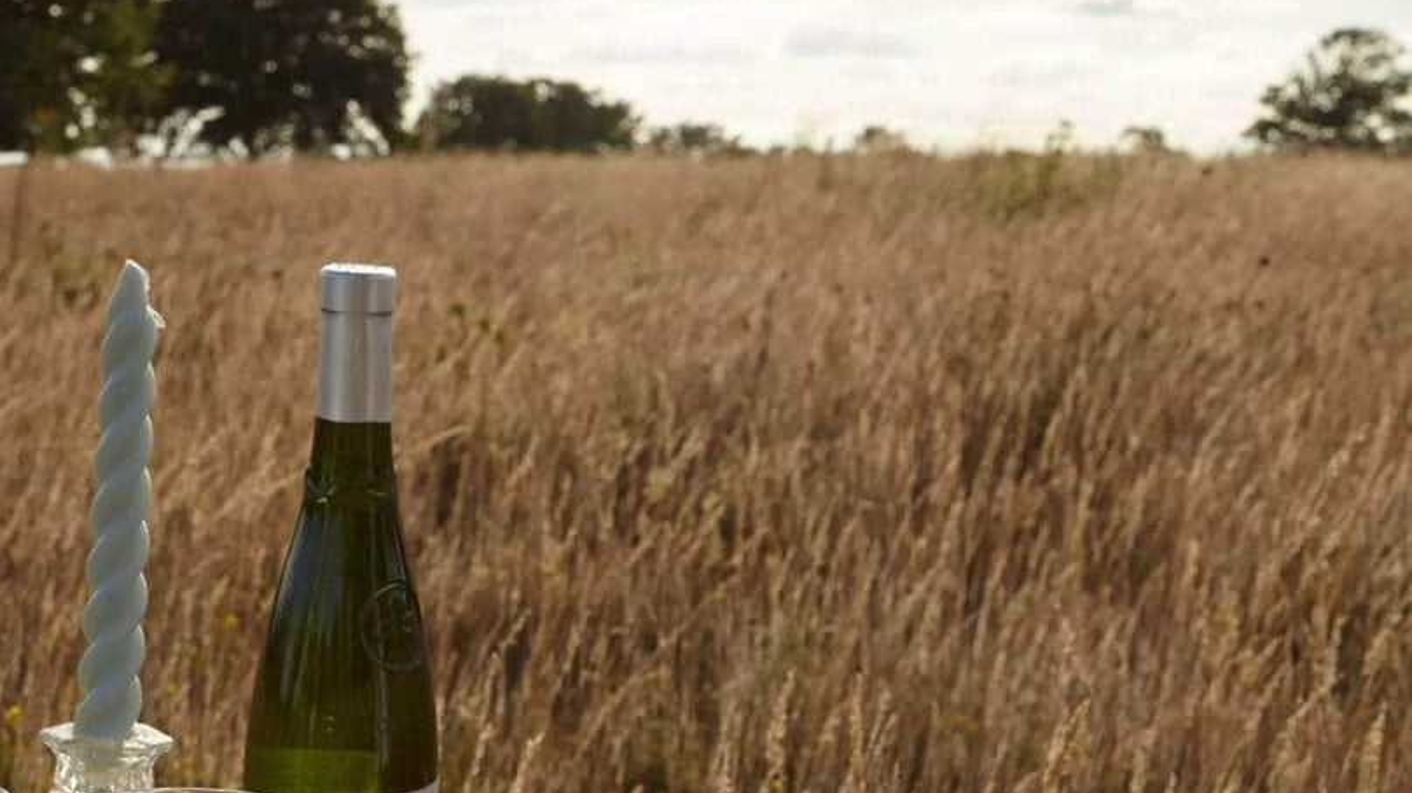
**Question:** Before I go further, how long is the twisted white candle @ 119,517 (m)?
**Answer:** around 0.18m

**Question:** Quick one: is the twisted white candle @ 119,517 under 0.05m wide? True or false?
**Answer:** true

**Question:** How far into the scene is the green glass wine bottle @ 345,682, counting from the camera (m)?
**Answer:** around 1.36m

**Question:** At what distance from the camera does the twisted white candle @ 119,517 appear (m)?
**Answer:** around 1.32m

